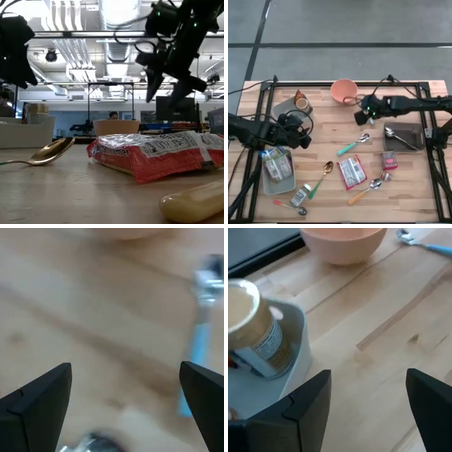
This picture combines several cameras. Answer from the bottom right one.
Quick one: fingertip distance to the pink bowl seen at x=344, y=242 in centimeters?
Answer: 23.0
